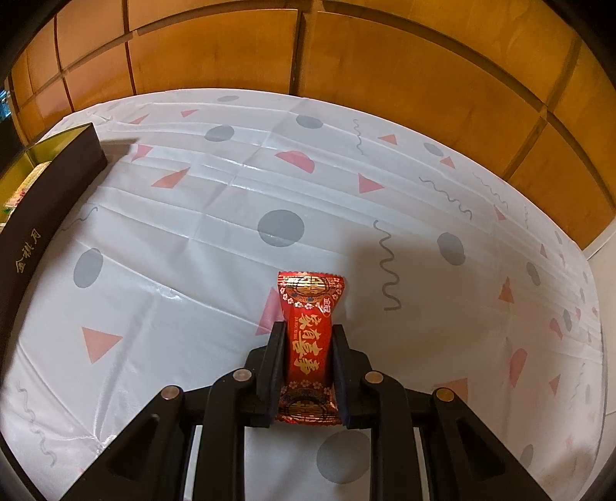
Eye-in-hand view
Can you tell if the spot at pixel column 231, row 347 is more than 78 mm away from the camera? yes
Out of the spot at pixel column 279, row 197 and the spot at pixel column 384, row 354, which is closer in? the spot at pixel column 384, row 354
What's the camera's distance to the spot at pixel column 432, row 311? 140 mm
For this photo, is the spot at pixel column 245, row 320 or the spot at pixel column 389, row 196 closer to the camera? the spot at pixel column 245, row 320
